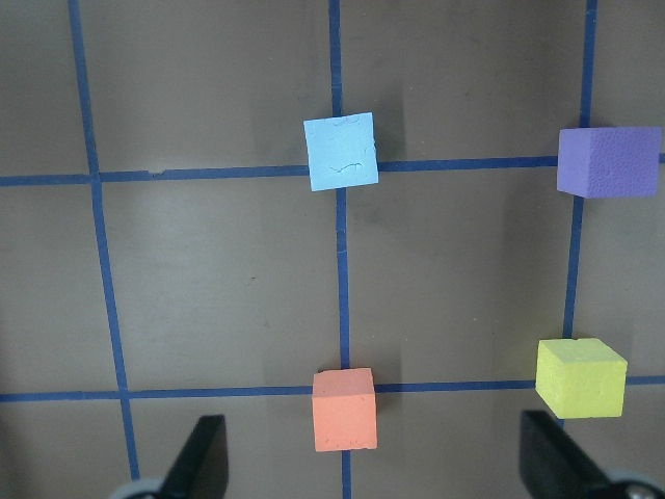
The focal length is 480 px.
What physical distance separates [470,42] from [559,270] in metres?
0.244

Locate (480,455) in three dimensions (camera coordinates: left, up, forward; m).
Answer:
(-0.160, -0.237, 0.542)

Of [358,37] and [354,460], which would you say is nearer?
[358,37]

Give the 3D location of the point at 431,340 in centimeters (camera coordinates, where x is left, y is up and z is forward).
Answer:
(-9.9, -10.0, 51.2)

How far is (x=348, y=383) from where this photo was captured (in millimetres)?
485

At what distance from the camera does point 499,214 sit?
482 millimetres

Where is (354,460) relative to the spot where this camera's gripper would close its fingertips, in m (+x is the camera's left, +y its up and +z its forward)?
(-0.007, -0.182, 0.385)

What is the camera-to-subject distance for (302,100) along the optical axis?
1.509ft

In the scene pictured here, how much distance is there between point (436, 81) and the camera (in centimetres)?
45.5

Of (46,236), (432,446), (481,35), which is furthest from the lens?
(432,446)

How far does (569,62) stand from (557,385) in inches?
12.14

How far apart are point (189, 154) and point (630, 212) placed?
0.443m

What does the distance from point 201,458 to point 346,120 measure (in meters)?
0.332

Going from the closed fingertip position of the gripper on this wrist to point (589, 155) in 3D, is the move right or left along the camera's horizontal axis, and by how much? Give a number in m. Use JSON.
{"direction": "right", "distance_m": 0.203}

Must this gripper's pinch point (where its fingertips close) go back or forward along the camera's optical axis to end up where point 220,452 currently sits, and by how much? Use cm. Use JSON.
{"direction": "back", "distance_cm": 2.2}

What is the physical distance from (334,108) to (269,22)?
0.098 metres

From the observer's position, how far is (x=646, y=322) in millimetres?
507

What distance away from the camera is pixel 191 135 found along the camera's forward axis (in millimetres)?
468

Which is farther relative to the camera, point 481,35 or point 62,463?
point 62,463

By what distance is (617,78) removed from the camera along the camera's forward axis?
1.486ft

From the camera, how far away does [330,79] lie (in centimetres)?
45.6

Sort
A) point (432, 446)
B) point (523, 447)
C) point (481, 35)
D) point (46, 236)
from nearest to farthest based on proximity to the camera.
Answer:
point (523, 447)
point (481, 35)
point (46, 236)
point (432, 446)

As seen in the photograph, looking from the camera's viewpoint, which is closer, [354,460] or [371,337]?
[371,337]

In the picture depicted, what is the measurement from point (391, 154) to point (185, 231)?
0.221 meters

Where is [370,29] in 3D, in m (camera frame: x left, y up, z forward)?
(-0.029, 0.201, 0.446)

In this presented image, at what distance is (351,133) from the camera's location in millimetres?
410

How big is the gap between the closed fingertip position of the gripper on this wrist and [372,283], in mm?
341
